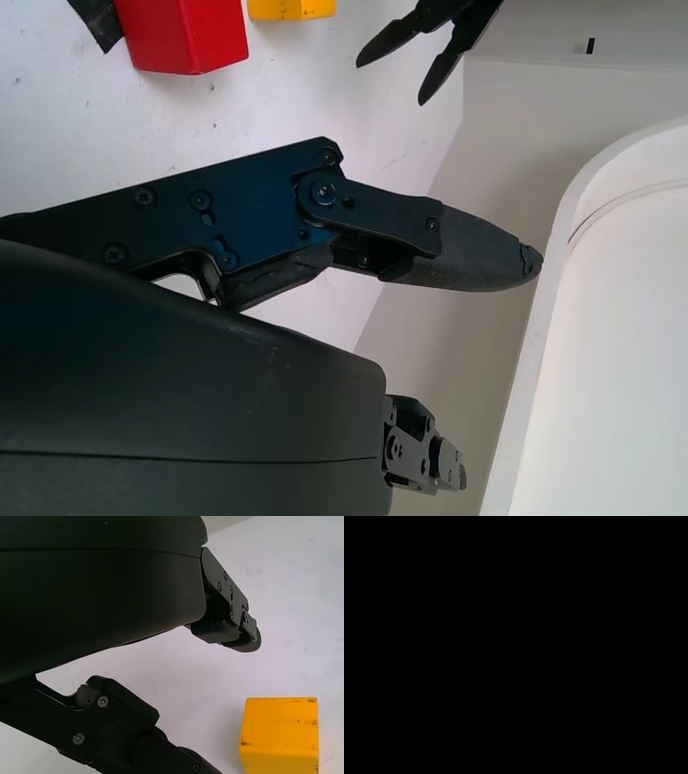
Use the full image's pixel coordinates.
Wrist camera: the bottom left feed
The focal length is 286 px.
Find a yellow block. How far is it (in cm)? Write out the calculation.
Position in the image: (281, 740)
Endpoints: (239, 741), (319, 741)
Apparent size = 319 − 239 = 80 px
True size ≈ 5.0 cm
Distance = focal length × true size ÷ apparent size = 286 × 5.0 ÷ 80 = 17.9 cm
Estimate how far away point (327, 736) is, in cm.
22.8
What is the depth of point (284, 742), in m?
0.187
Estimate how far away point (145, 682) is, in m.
0.337
